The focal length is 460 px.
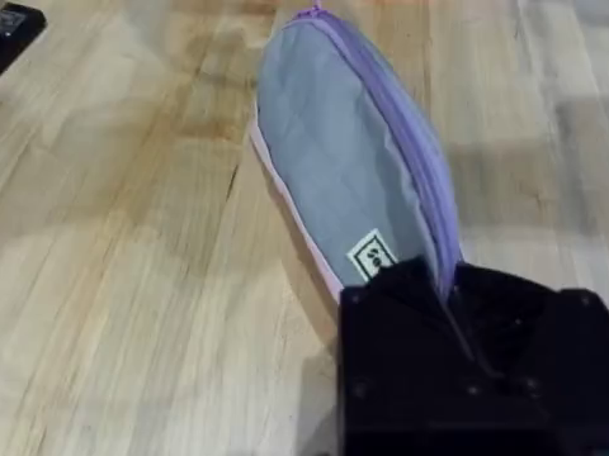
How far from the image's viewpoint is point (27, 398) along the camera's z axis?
23.3 centimetres

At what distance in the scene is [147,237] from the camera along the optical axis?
0.930ft

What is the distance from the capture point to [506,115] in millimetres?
359

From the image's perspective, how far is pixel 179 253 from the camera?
0.915 ft

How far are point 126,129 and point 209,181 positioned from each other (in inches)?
2.93

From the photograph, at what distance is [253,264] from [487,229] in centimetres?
15.5

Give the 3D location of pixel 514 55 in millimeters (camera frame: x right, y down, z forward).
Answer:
(185, -152, 399)

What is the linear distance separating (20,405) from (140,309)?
0.069 metres

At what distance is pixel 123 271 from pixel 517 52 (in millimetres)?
367

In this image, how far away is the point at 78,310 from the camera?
258 millimetres

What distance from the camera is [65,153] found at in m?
0.314

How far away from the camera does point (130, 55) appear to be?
0.368 m

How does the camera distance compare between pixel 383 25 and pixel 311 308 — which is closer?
pixel 311 308

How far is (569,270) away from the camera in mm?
287

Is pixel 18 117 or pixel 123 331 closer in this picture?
pixel 123 331

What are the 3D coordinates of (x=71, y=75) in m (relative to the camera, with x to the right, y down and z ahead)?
(-0.171, -0.113, 0.352)

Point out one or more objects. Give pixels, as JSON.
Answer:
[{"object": "bag", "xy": [339, 166]}]
